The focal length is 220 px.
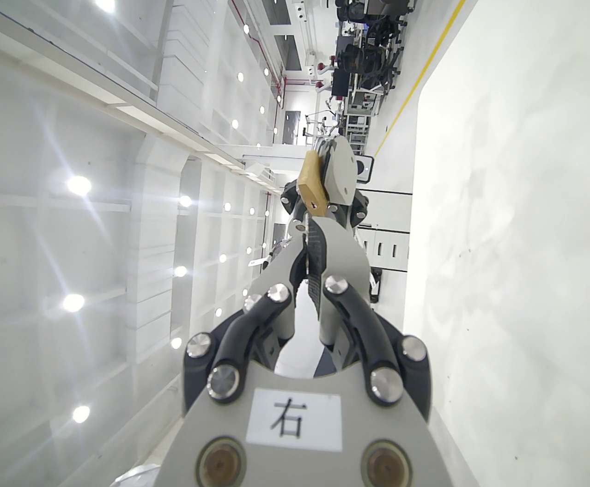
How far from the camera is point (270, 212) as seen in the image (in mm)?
7970

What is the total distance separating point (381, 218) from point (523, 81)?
71.06 inches

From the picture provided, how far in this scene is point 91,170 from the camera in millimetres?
3082

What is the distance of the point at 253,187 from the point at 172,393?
18.794 ft

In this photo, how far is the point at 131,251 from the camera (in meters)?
3.769

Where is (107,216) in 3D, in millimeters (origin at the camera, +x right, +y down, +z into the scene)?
(-2994, -439, 3420)

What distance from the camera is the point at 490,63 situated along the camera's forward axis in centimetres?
25.8

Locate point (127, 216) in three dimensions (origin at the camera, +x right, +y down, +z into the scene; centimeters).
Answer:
(-286.3, -45.9, 371.0)

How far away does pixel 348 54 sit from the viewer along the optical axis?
15.514 ft

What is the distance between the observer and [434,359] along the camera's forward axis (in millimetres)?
377

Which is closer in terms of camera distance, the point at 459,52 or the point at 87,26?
the point at 459,52

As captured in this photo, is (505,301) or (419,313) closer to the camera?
(505,301)

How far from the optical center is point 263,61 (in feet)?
20.324

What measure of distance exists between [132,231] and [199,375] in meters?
4.594

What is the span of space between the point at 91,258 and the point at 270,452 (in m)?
4.523

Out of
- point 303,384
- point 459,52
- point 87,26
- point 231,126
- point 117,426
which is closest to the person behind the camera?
point 303,384

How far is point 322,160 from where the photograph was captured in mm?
183
